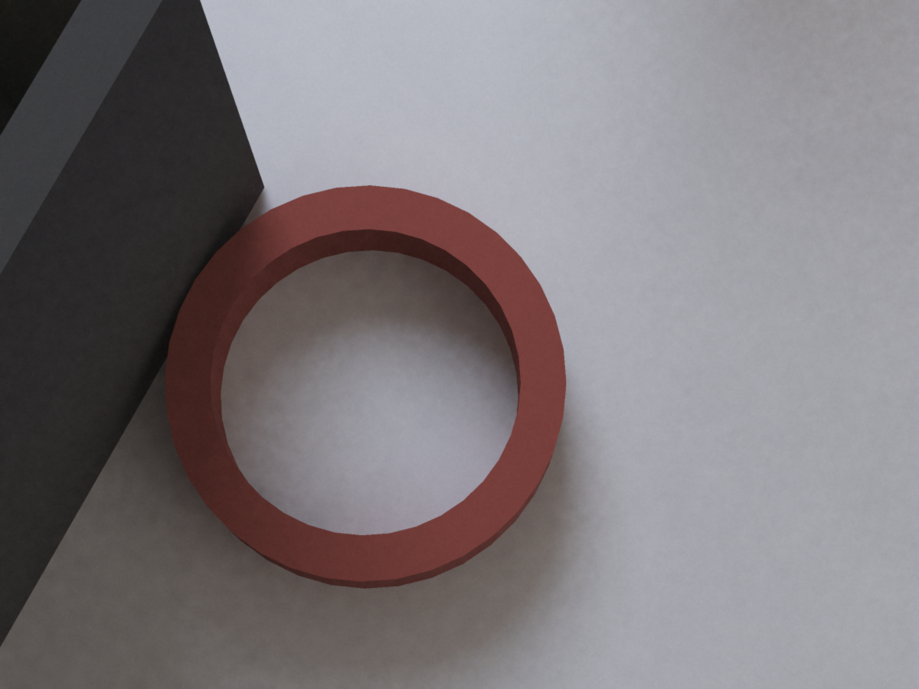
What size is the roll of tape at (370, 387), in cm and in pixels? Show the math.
True span ≈ 9.9 cm
Edges: (225, 243), (509, 526)
Span in the image = sqrt((509 - 225)^2 + (526 - 243)^2) = 401 px
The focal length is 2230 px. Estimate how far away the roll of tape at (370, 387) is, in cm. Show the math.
Depth = focal length * true span / span in the image = 2230 * 9.9 / 401 = 55.1 cm
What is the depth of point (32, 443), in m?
0.49
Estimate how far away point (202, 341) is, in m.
0.55
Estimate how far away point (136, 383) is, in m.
0.55
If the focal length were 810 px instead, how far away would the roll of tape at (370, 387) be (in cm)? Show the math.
Depth = focal length * true span / span in the image = 810 * 9.9 / 401 = 20.0 cm
